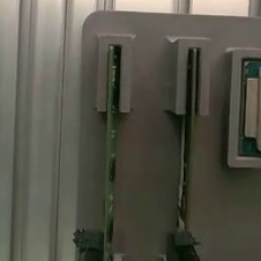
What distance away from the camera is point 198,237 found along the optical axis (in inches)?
9.40

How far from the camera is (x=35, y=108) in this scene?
0.774ft

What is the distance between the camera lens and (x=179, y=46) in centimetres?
20.7

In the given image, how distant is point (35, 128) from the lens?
0.237 meters

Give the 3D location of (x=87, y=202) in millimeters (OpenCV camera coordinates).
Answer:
(-22, 37, 237)

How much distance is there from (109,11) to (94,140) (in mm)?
68

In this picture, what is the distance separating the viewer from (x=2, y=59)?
0.762ft

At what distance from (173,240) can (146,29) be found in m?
0.117

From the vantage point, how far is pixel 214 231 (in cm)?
23.9

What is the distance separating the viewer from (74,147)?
23.8 centimetres

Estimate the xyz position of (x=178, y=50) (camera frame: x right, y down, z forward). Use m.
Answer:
(0.022, -0.037, 0.208)

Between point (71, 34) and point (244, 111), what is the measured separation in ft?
0.314

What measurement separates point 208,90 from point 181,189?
0.166 ft

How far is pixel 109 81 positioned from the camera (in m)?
0.206
